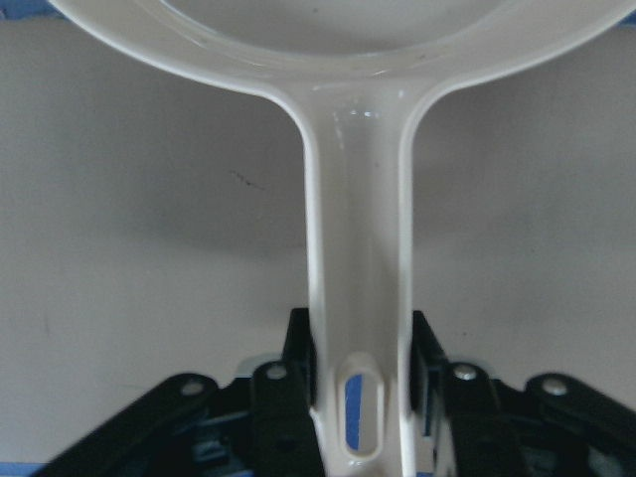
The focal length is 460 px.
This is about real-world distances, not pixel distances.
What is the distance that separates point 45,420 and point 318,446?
0.622 feet

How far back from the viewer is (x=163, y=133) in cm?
18.6

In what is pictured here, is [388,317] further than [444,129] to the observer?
No

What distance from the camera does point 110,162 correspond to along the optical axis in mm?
188

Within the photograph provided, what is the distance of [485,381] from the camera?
4.12 inches

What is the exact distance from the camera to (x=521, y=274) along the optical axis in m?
0.206

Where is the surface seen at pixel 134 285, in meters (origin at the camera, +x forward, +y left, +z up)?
(0.201, 0.082, -0.021)

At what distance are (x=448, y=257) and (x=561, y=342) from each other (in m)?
0.070

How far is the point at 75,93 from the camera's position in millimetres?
181

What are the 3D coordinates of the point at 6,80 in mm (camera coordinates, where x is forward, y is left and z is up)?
(178, 123, 61)

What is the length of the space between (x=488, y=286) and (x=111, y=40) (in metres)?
0.173

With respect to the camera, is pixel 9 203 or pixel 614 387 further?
pixel 614 387

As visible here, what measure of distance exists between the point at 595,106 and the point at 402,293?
12.7 centimetres

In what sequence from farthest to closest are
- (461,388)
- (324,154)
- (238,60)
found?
(238,60), (324,154), (461,388)

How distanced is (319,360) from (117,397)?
12.7 cm

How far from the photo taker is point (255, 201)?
19.4 cm

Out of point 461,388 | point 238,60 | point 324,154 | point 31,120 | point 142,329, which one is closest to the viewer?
point 461,388

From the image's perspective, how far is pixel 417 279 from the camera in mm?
206

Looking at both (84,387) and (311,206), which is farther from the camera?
(84,387)

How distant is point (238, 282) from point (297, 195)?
0.153 feet

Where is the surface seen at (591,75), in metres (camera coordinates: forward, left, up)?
(0.187, -0.110, 0.066)

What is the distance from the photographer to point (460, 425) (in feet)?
0.292

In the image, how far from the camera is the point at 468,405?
95 mm
